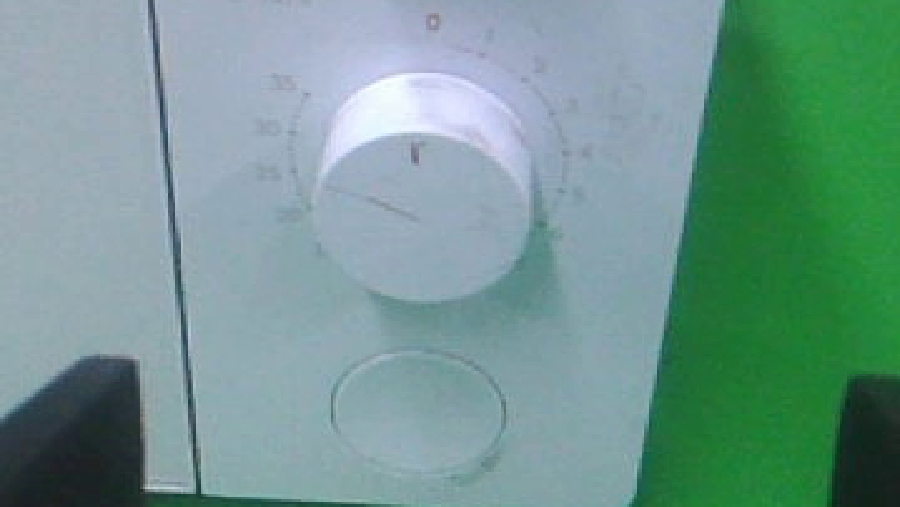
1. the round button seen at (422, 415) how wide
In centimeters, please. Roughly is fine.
3 cm
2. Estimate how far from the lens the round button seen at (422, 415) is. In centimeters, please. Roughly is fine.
25 cm
